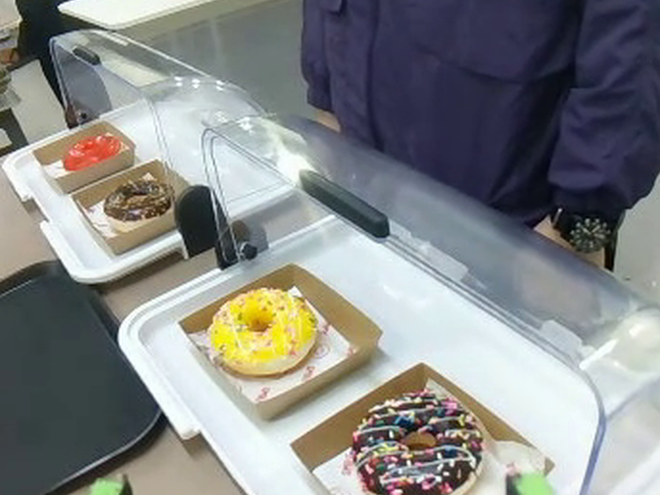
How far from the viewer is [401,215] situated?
1.506ft

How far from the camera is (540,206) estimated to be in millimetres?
700

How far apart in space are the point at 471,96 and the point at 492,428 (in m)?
0.32

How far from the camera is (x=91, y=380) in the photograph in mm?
608

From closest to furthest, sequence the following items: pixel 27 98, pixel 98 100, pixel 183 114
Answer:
pixel 183 114, pixel 98 100, pixel 27 98

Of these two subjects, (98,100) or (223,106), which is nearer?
(223,106)

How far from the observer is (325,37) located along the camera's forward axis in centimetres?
78.6

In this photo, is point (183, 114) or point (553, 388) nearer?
point (553, 388)

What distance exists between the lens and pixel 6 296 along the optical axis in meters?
0.74

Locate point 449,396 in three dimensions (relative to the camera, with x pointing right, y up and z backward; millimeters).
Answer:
(89, -109, -499)

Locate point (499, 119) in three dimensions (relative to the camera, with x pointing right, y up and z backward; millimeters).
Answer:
(162, 122, -639)

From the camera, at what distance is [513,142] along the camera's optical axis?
2.126ft

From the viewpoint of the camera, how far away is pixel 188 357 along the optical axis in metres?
0.61

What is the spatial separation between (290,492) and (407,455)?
0.09 metres

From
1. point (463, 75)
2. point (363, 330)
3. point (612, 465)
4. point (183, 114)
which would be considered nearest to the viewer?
point (612, 465)

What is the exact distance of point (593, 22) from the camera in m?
0.54

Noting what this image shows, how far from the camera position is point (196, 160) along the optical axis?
0.78m

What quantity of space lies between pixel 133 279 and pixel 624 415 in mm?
552

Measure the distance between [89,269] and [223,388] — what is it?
240 millimetres

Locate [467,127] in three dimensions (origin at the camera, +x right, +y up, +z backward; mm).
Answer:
(136, 119, -668)

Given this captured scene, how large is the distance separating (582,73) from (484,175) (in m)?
0.15

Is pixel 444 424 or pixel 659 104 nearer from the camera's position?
pixel 444 424

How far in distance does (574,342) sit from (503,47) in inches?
13.87
